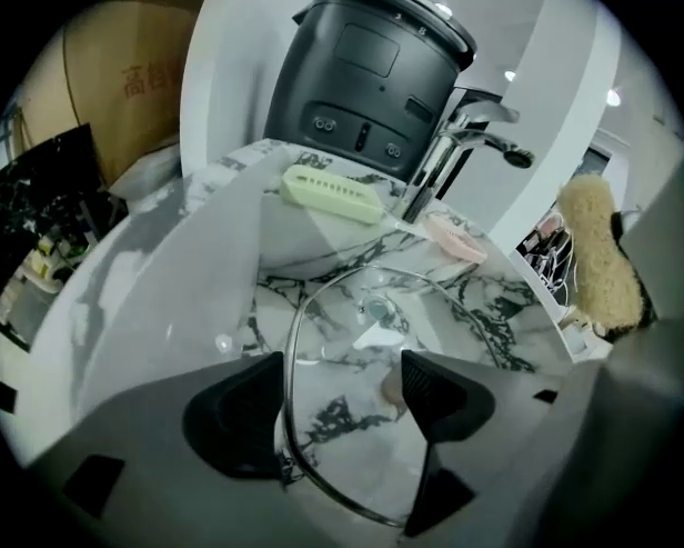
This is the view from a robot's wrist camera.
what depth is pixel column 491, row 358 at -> From the lens, pixel column 491, row 358 is about 9.0 inches away.
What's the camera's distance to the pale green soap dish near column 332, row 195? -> From the lens, the pale green soap dish near column 332, row 195 is about 6.4 inches away.
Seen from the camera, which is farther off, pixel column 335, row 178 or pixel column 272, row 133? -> Given pixel column 335, row 178 and pixel column 272, row 133, the farther one from the lens is pixel column 272, row 133.
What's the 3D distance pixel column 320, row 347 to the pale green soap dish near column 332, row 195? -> The distance of pixel column 320, row 347 from the pale green soap dish near column 332, row 195 is about 7.0 inches.
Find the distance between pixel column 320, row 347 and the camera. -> The distance from the camera to pixel column 320, row 347 is 7.9 inches.
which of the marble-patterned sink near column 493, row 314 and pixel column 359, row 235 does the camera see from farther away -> Between pixel column 359, row 235 and the marble-patterned sink near column 493, row 314, the one that lies farther from the camera is the marble-patterned sink near column 493, row 314.
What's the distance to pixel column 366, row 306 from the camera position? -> Pixel column 366, row 306 has a depth from the camera of 10.7 inches.
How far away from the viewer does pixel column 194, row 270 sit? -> The distance between the lens and pixel column 194, row 270 is 2.4 inches.
